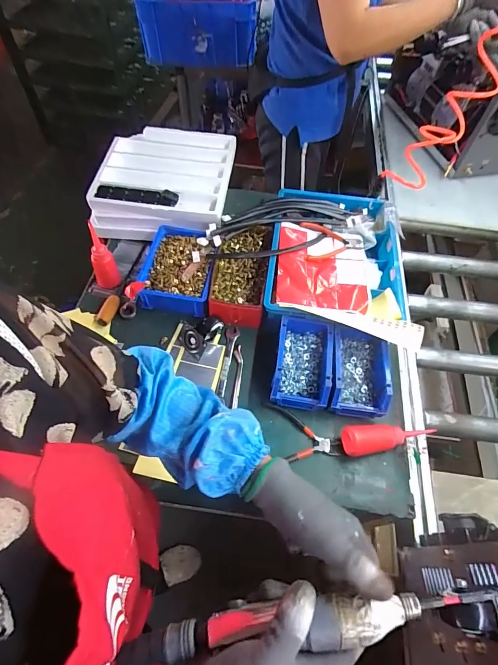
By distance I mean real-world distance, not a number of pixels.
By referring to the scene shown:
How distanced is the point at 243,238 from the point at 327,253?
0.199 m

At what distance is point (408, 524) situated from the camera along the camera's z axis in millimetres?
575

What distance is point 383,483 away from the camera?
0.608 meters

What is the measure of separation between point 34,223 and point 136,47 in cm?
116.1

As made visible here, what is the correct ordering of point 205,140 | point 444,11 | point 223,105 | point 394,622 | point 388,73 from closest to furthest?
1. point 394,622
2. point 444,11
3. point 205,140
4. point 388,73
5. point 223,105

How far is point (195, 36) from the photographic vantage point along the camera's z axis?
4.322 feet

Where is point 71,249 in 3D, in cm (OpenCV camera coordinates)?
(-96.0, -44.7, 194.5)

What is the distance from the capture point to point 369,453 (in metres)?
0.615

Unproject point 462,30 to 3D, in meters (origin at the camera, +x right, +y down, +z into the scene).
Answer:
(0.495, -0.700, 0.834)

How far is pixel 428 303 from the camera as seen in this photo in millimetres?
876

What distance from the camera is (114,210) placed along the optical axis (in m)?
0.829

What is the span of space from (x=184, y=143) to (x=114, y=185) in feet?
0.752

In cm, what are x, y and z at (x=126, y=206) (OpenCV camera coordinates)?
(-27.9, -28.8, 82.0)

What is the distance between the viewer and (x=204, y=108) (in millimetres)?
1749

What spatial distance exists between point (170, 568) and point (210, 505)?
1.209 ft

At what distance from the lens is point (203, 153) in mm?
928

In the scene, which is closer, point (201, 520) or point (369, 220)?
point (369, 220)

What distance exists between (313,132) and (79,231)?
4.534 ft

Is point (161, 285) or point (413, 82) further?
point (413, 82)

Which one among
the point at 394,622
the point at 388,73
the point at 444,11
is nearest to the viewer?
the point at 394,622

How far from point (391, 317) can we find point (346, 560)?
50.7cm

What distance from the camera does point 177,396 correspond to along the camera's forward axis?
0.404 m

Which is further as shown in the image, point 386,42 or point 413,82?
point 413,82
